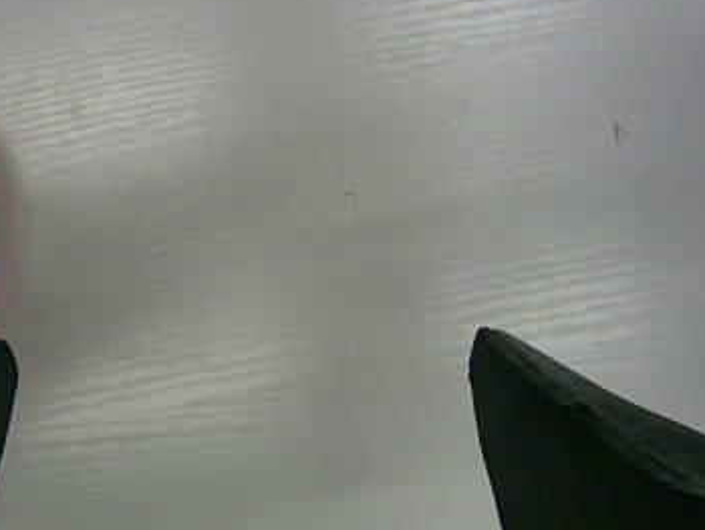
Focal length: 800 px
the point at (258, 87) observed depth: 27.4 cm
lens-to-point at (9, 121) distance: 27.7 cm
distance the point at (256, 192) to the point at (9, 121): 9.4 cm
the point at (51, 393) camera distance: 29.6 cm
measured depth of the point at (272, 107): 27.5 cm
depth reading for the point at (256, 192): 28.0 cm
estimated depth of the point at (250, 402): 29.5 cm
